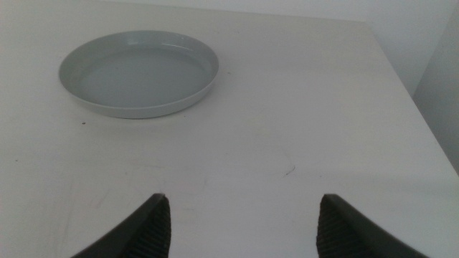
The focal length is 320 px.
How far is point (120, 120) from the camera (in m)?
0.35
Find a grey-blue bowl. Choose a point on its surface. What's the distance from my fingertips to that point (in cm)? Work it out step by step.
Where the fingertips would meet: pixel (247, 214), depth ~ 11.9 cm
Grey-blue bowl: pixel (138, 72), depth ~ 41.2 cm
Ahead = object depth - fingertip depth = 41.2 - 11.9 = 29.3 cm
Right of the fingertips ~ -12.3 cm
Down from the fingertips ~ -10.3 cm
Total distance = sqrt(ahead**2 + right**2 + down**2) = sqrt(29.3**2 + (-12.3)**2 + (-10.3)**2) = 33.4 cm
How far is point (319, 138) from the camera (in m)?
0.34
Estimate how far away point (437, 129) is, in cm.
59.4
